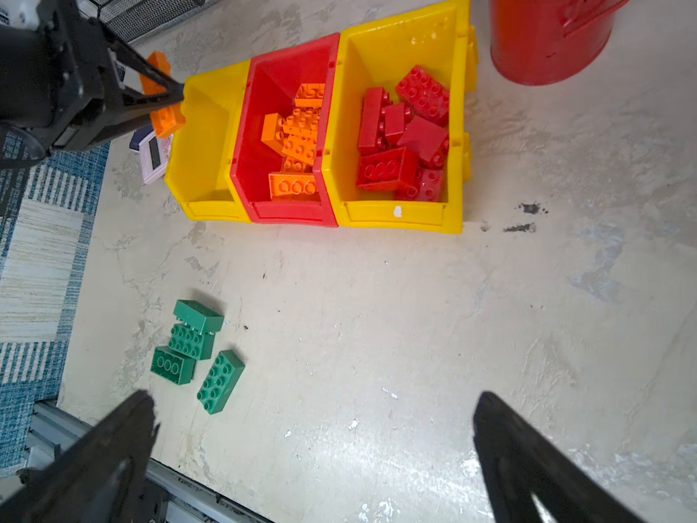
Pushing the green lego near x=227, y=368 from its right side in the image, would it travel toward the middle or the edge of the photo?
(a) the edge (b) the middle
(a)
If you had to point to where the green lego near x=227, y=368 is, would you point right or left of centre?
(a) left (b) right
(a)
